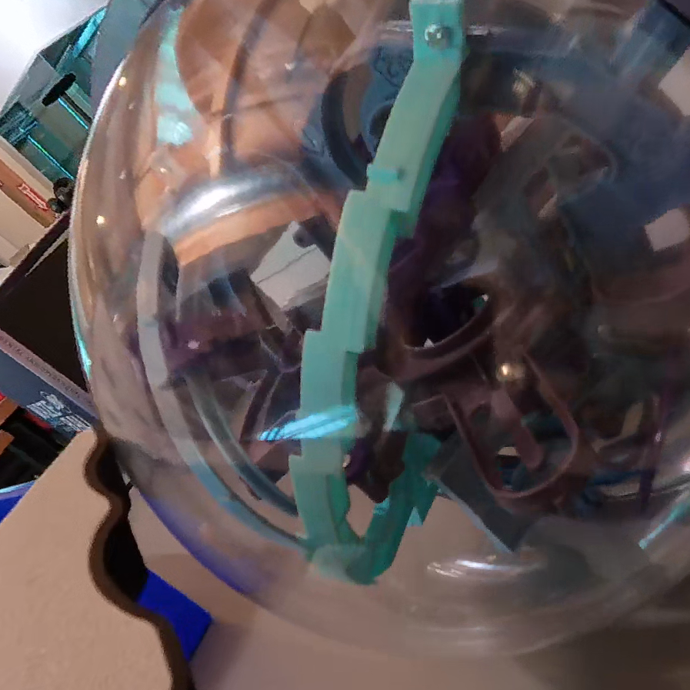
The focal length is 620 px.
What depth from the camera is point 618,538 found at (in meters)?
0.097

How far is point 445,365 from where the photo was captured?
9.5cm

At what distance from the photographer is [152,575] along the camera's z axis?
0.965 feet

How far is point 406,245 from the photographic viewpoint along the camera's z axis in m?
0.096

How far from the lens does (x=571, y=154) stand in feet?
0.308

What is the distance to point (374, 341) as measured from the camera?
0.299 feet

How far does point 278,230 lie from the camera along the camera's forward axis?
102 millimetres

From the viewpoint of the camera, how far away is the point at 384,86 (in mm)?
99
